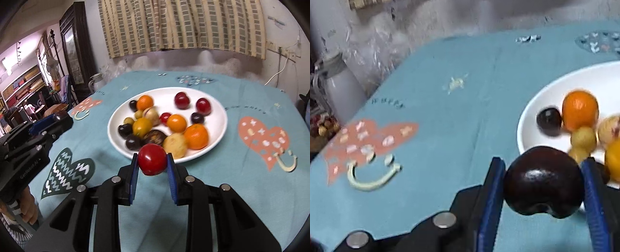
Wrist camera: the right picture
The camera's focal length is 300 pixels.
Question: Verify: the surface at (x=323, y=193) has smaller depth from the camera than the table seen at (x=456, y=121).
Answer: yep

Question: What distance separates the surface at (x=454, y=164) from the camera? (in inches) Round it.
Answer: 13

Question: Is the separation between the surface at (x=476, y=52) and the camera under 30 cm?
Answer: nope

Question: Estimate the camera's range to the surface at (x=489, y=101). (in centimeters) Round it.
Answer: 42

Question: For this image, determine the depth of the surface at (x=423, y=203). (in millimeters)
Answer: 289

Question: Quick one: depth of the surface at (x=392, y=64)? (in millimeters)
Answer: 1231

